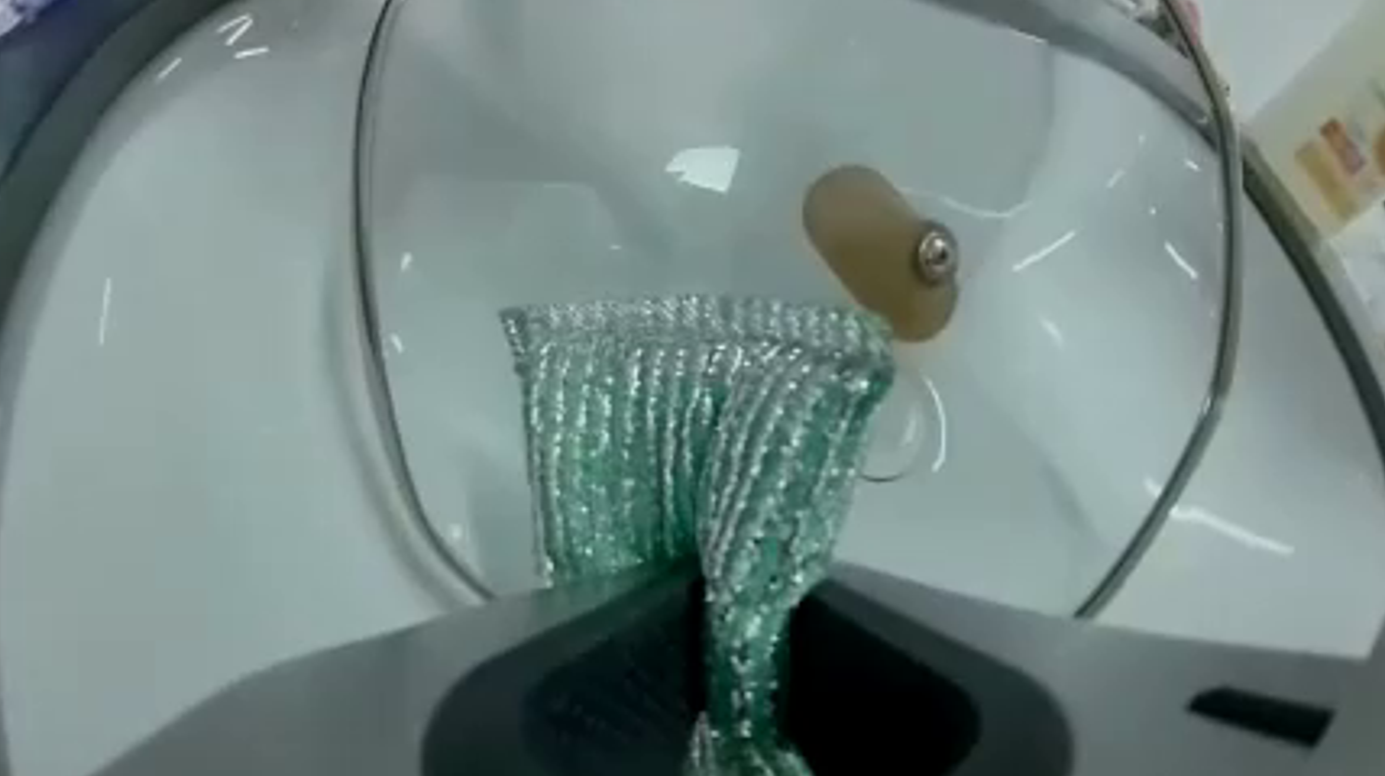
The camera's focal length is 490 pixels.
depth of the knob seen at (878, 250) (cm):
15.4
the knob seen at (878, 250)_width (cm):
3.6
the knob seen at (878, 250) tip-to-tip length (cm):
6.7
